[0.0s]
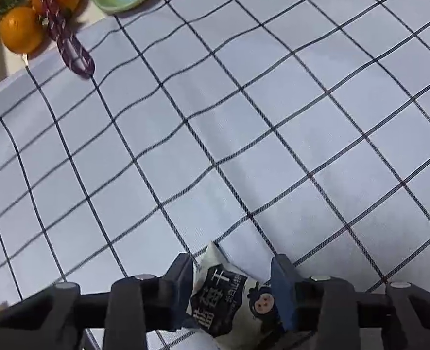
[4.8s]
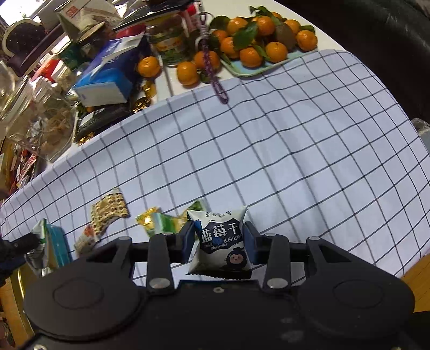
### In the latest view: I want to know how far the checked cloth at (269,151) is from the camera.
244 mm

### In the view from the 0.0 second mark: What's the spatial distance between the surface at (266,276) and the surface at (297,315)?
89 mm

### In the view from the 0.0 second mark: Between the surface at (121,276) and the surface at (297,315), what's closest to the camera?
the surface at (297,315)

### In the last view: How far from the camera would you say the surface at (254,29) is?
246 mm

